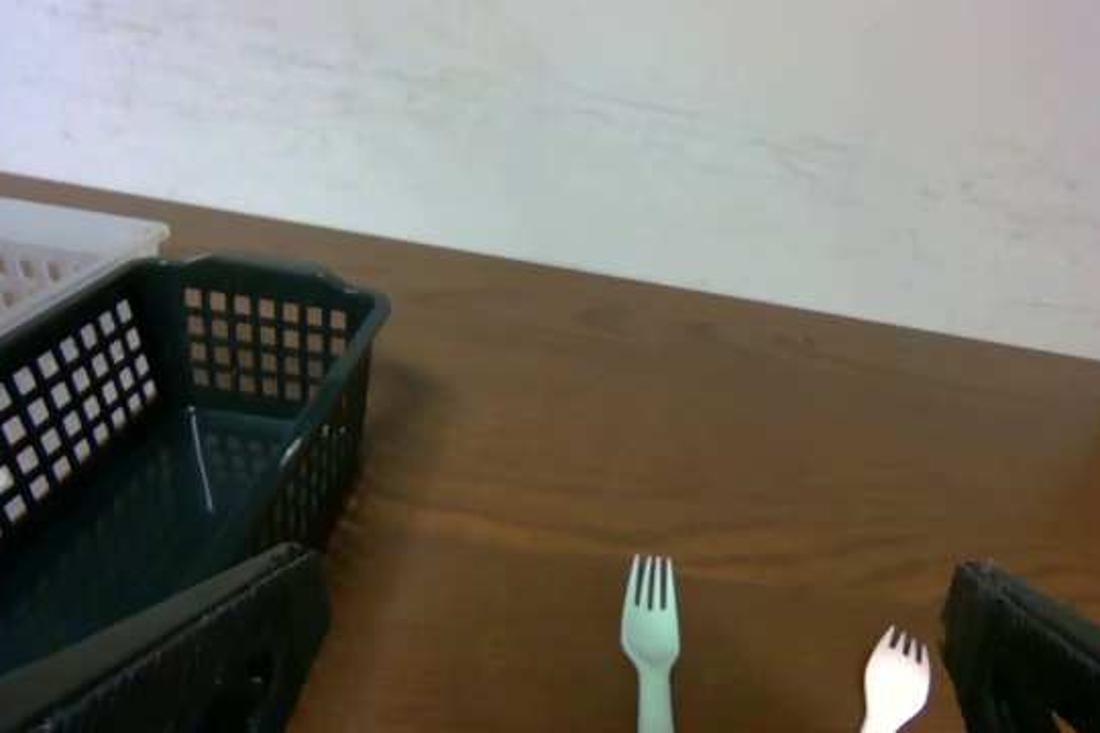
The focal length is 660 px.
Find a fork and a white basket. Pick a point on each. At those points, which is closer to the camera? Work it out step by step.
Fork: pixel (650, 634), depth ≈ 28.7 cm
White basket: pixel (53, 245), depth ≈ 33.6 cm
Comparison: 28.7 < 33.6
Closer to the camera: fork
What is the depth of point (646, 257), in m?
0.605
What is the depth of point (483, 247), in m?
0.600
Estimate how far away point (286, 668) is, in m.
0.088
